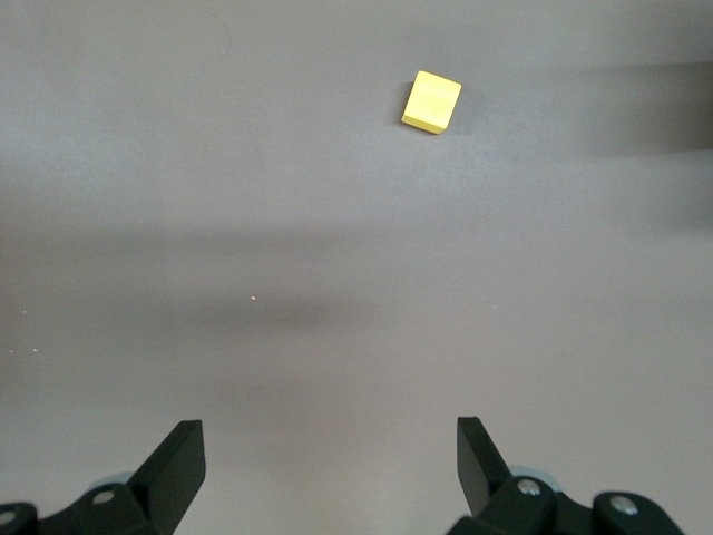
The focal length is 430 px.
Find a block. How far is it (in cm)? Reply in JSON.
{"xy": [432, 101], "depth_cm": 45.7}
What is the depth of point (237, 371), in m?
0.575
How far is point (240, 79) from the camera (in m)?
0.505
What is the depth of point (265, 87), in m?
0.506
